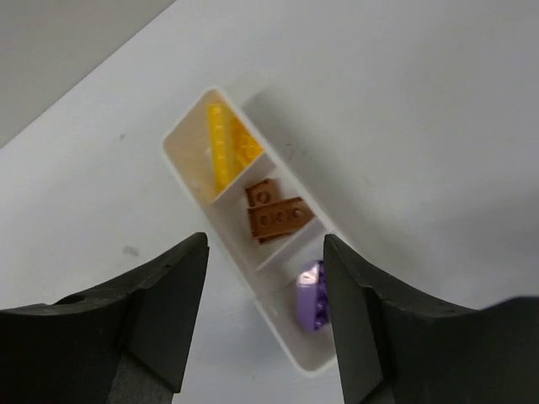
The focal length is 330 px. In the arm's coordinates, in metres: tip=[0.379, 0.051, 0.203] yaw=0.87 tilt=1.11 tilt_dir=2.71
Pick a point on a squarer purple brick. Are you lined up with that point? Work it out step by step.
Squarer purple brick: pixel (312, 299)
Spot straight below the gripper: (363, 250)
Gap right in the picture ≈ -0.040 m
Gap up in the picture ≈ -0.044 m
Picture right, in the arm's axes = (cos(yaw), sin(yaw)) = (cos(0.87), sin(0.87)) = (0.645, 0.764)
Picture up, in the arm's axes = (-sin(yaw), cos(yaw)) = (-0.764, 0.645)
Move = gap right × picture right + gap up × picture up = -0.040 × (0.645, 0.764) + (-0.044) × (-0.764, 0.645) = (0.008, -0.059) m
Target = tip + move = (0.379, 0.051) + (0.008, -0.059) = (0.387, -0.008) m
Length of the move = √(0.008² + (-0.059)²) = 0.060 m
Lined up (within 0.02 m)? 0.060 ≥ 0.02, so no
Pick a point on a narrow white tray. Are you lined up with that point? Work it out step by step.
Narrow white tray: pixel (270, 267)
Spot straight below the gripper: (363, 250)
Gap right in the picture ≈ -0.085 m
Gap up in the picture ≈ -0.018 m
Picture right, in the arm's axes = (cos(yaw), sin(yaw)) = (cos(0.87), sin(0.87)) = (0.645, 0.764)
Picture up, in the arm's axes = (-sin(yaw), cos(yaw)) = (-0.764, 0.645)
Move = gap right × picture right + gap up × picture up = -0.085 × (0.645, 0.764) + (-0.018) × (-0.764, 0.645) = (-0.041, -0.077) m
Target = tip + move = (0.379, 0.051) + (-0.041, -0.077) = (0.338, -0.026) m
Length of the move = √((-0.041)² + (-0.077)²) = 0.087 m
Lined up (within 0.02 m)? 0.087 ≥ 0.02, so no
